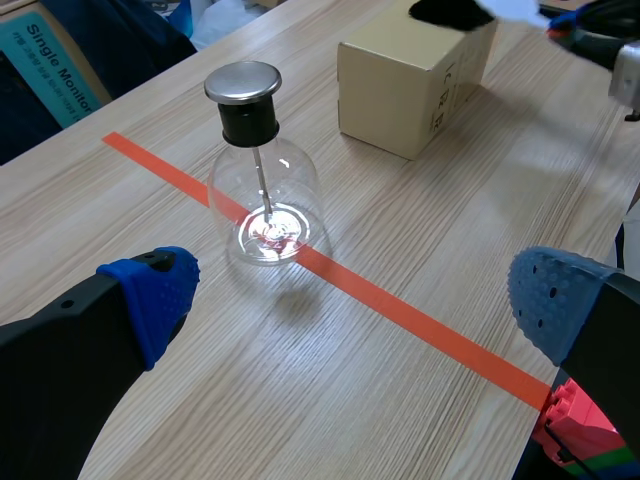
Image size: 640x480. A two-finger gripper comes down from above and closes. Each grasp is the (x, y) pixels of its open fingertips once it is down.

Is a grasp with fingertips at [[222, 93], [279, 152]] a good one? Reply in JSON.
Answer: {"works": true}

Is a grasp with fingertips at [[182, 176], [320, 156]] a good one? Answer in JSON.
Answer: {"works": false, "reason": "misses"}

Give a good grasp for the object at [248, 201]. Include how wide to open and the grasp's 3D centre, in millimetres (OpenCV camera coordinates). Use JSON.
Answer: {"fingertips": [[190, 133], [314, 113]], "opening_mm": 86, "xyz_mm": [-49, -86, 269]}

